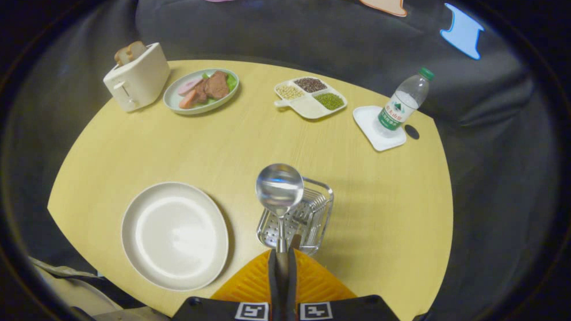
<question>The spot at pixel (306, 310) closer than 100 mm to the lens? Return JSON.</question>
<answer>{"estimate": true}</answer>
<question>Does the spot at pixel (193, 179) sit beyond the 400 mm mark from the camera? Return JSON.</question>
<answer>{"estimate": false}</answer>
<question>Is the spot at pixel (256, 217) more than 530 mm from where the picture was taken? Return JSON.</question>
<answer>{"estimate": false}</answer>
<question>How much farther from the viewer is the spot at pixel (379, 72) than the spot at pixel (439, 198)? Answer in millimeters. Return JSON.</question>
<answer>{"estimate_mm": 170}</answer>
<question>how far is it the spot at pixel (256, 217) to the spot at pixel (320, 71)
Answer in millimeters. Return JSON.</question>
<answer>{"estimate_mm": 602}</answer>
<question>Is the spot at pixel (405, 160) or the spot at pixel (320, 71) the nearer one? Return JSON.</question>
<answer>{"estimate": "spot at pixel (405, 160)"}</answer>
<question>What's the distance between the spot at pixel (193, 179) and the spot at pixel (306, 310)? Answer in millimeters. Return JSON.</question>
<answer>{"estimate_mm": 324}</answer>
